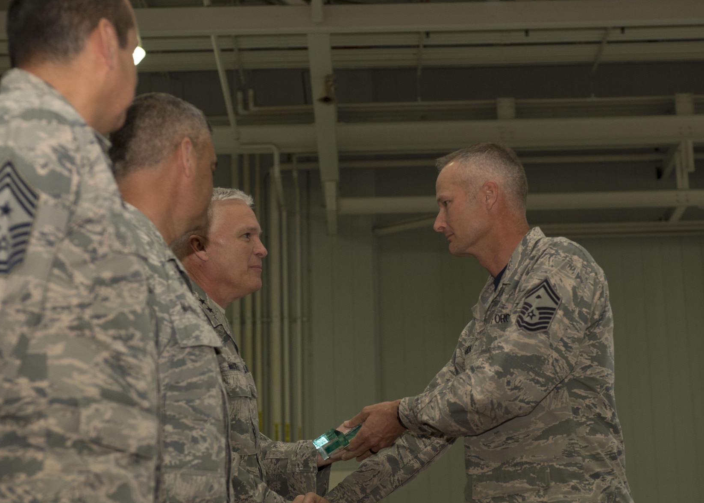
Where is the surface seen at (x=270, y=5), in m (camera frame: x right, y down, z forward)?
(-0.54, -1.63, 5.36)

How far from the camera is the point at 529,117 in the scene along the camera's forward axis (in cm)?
666

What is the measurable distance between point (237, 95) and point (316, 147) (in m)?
0.78

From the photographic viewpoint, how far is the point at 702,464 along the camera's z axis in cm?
712

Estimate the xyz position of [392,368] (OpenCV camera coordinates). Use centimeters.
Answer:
(37, 107, 733)

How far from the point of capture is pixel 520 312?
2497 millimetres

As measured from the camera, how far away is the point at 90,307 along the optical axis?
1248 mm

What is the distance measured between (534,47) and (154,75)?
3.45 meters

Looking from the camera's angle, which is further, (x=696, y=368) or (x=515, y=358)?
(x=696, y=368)

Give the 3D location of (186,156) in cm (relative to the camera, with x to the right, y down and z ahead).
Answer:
(-38, -22, 182)

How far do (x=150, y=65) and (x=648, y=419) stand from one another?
5243 mm

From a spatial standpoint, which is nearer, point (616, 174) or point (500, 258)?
point (500, 258)

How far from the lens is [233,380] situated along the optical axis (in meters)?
2.43

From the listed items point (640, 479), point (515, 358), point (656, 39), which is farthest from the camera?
point (640, 479)

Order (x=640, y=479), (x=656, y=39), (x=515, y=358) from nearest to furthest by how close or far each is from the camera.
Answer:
(x=515, y=358), (x=656, y=39), (x=640, y=479)

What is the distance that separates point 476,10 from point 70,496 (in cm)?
458

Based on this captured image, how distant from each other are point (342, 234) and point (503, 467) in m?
4.94

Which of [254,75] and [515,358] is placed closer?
[515,358]

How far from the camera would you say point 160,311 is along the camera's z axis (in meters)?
1.58

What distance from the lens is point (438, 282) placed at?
24.4 feet

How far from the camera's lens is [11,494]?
1.14m

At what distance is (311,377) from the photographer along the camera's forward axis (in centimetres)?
714

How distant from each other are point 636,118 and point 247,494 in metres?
4.91
